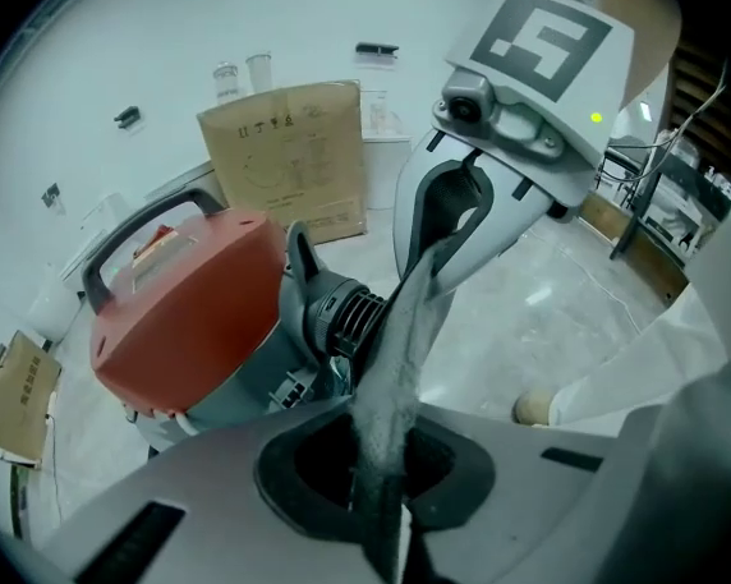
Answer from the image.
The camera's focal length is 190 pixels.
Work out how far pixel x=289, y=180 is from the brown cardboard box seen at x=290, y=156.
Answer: 3.6 in
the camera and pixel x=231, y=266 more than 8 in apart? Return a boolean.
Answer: false
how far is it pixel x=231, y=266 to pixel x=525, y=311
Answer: 31.7 in
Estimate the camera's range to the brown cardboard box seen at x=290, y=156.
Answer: 23.6 in
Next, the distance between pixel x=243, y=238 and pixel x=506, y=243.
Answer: 6.1 in
